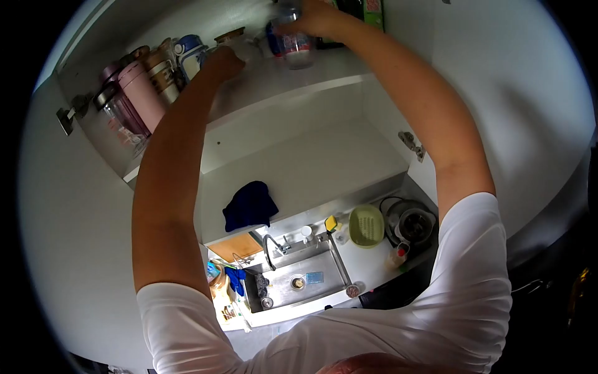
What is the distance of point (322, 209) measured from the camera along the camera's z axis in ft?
4.583

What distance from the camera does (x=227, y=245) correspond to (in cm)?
118.9

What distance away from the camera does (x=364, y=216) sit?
140.2 cm

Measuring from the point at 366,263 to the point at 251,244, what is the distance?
2.619ft

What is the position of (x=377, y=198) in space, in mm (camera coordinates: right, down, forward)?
(510, 80, 1437)

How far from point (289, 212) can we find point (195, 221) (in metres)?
0.357

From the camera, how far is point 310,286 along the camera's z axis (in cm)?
137.4

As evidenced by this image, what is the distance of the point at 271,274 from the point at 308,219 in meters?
0.591

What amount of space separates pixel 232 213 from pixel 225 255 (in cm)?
88.7

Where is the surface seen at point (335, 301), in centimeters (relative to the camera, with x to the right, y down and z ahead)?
(15.0, 72.0, 105.9)

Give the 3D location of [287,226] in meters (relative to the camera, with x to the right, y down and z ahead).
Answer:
(-0.188, 0.294, 1.441)

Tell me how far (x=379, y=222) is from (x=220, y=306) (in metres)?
1.327

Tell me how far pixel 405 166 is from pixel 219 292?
1355 mm

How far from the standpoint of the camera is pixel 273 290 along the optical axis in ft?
4.505

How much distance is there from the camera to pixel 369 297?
157.3 centimetres

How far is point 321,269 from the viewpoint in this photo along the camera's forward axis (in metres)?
1.462

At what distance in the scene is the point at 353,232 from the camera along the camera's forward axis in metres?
1.321

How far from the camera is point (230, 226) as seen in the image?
0.541 metres
